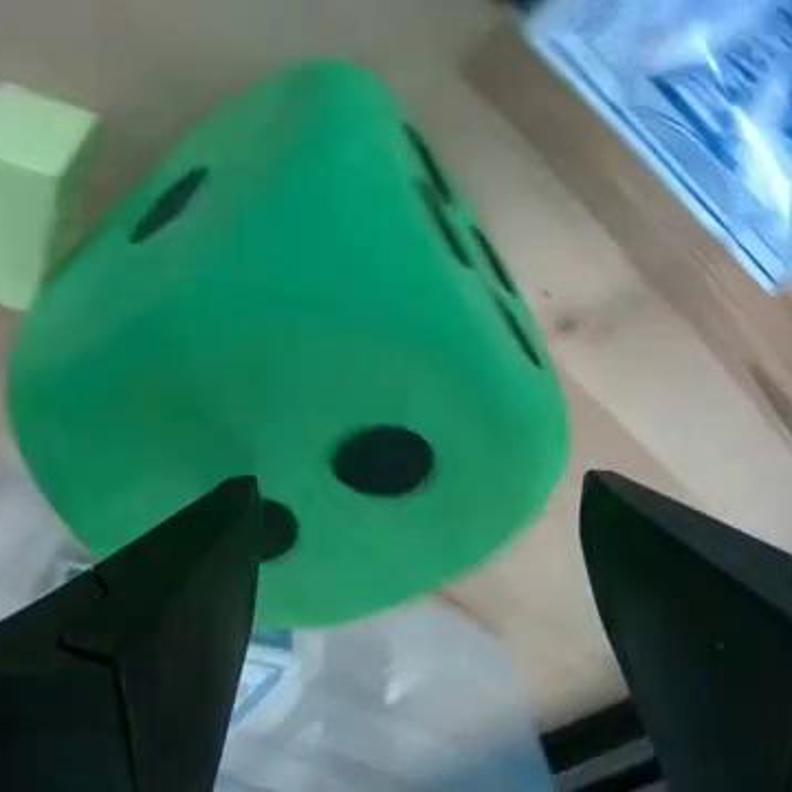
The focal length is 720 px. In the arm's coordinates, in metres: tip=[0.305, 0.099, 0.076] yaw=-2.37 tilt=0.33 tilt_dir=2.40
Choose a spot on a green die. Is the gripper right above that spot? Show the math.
Green die: at (295, 331)
Spot straight below the gripper: (433, 479)
Offset right in the picture ≈ -0.020 m
Offset up in the picture ≈ 0.028 m
Picture right, in the arm's axes = (cos(yaw), sin(yaw)) = (cos(-2.37), sin(-2.37)) = (-0.717, -0.697)
Picture up, in the arm's axes = (-sin(yaw), cos(yaw)) = (0.697, -0.717)
Move = offset right × picture right + offset up × picture up = -0.020 × (-0.717, -0.697) + 0.028 × (0.697, -0.717) = (0.034, -0.006) m
New position = tip + move = (0.305, 0.099) + (0.034, -0.006) = (0.339, 0.093) m
Distance to move = √(0.034² + (-0.006)²) = 0.035 m
Lined up (within 0.02 m)? 0.035 ≥ 0.02, so no
